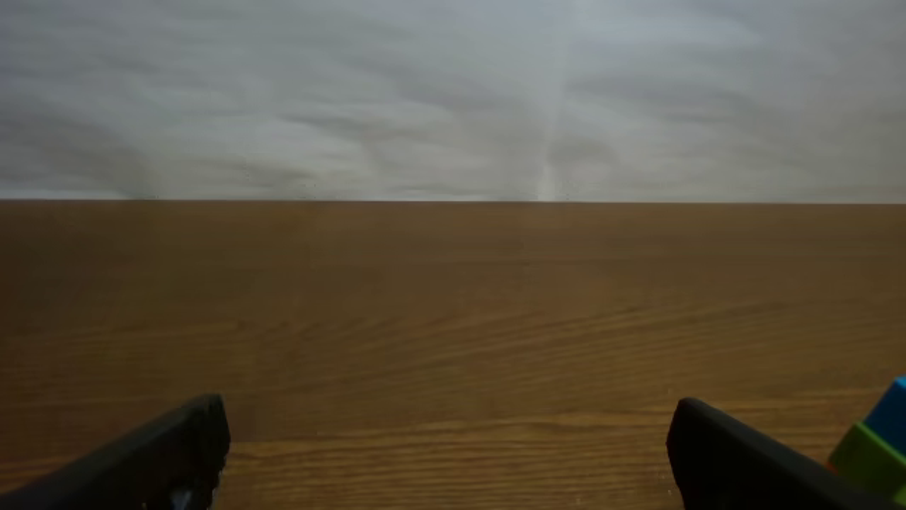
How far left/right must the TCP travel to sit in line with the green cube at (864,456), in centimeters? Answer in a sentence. Seen from the wrist camera, the green cube at (864,456) is offset from the fingertips by 20.1 cm right.
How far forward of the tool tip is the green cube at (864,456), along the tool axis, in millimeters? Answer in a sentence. Depth-wise, along the approach, the green cube at (864,456) lies in front of the fingers by 99 mm.
